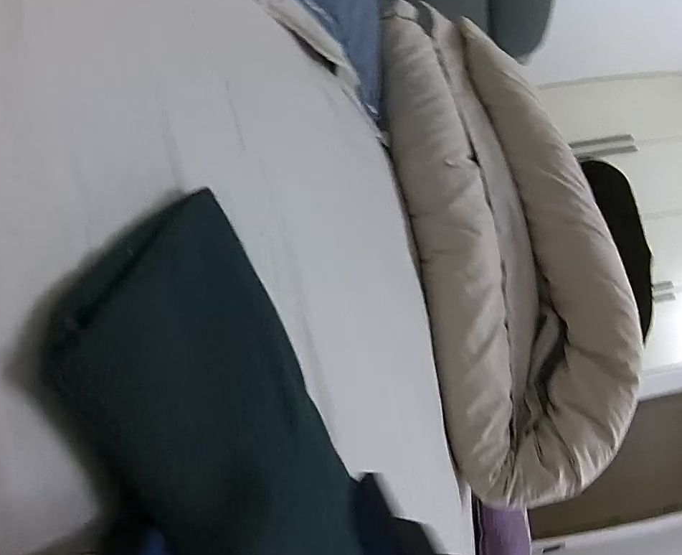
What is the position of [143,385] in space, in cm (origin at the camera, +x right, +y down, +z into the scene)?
(-5.2, 2.8, 10.5)

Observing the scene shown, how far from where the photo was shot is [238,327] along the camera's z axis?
154 millimetres

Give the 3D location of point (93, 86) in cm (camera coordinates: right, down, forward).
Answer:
(-8.1, -7.2, 12.7)

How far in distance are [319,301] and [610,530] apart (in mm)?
3413

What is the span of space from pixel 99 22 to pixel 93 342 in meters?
0.13

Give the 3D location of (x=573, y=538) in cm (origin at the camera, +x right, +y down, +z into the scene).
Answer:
(179.6, 173.4, 247.7)

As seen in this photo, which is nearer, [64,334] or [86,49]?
[64,334]

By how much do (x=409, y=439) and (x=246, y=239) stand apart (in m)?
0.28

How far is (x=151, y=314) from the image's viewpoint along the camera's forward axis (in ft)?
0.38

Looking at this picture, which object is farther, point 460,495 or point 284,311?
point 460,495

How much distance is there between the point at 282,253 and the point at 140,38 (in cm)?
13.1

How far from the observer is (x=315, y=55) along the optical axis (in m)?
0.49

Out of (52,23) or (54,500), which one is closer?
(54,500)

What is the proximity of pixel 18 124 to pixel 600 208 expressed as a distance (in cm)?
82.4

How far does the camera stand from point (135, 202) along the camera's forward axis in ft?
0.44

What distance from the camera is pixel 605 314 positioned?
1.974 feet

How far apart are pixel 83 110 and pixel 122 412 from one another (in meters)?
0.10

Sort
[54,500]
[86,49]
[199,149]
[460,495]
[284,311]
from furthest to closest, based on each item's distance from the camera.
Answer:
[460,495]
[284,311]
[199,149]
[86,49]
[54,500]

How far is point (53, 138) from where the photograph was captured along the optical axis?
105 millimetres

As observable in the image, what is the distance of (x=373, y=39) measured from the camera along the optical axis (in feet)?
1.99

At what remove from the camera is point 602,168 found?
0.71m

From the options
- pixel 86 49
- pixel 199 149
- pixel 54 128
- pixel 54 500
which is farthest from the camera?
pixel 199 149

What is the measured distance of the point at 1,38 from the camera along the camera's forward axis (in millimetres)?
91
